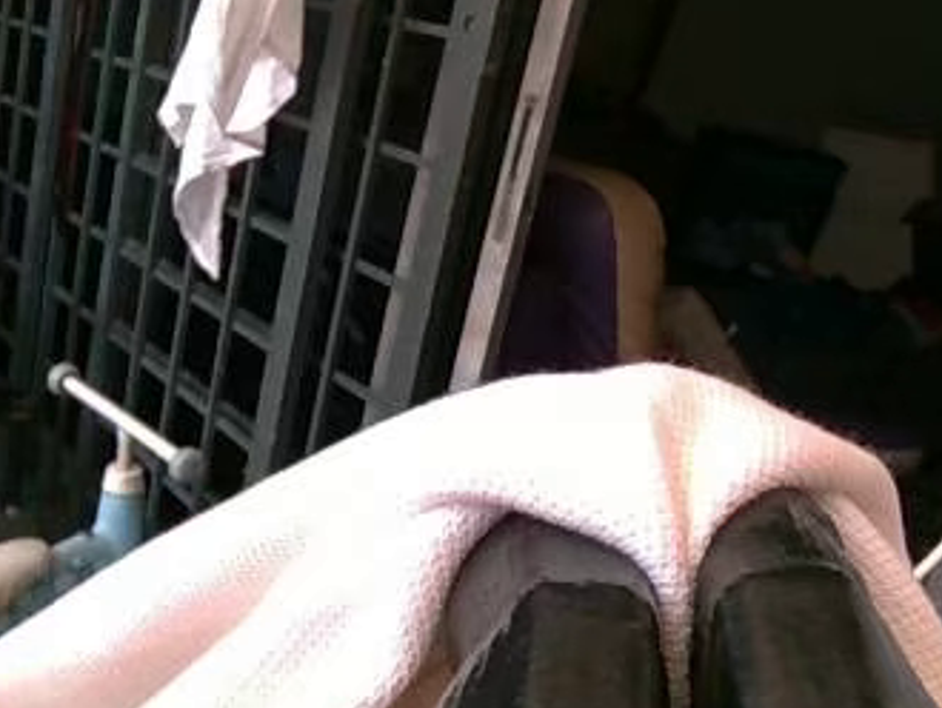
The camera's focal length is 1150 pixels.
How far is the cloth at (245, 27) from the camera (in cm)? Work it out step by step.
Actual size ≈ 11.2 cm
Opposite edges: (195, 21), (300, 34)
Apparent size = √((300 - 195)² + (34 - 21)²) = 106 px
Depth = focal length × actual size / apparent size = 1150 × 11.2 / 106 = 121.5 cm
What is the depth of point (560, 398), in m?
0.092
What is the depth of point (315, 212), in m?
1.307
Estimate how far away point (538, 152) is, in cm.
128.4
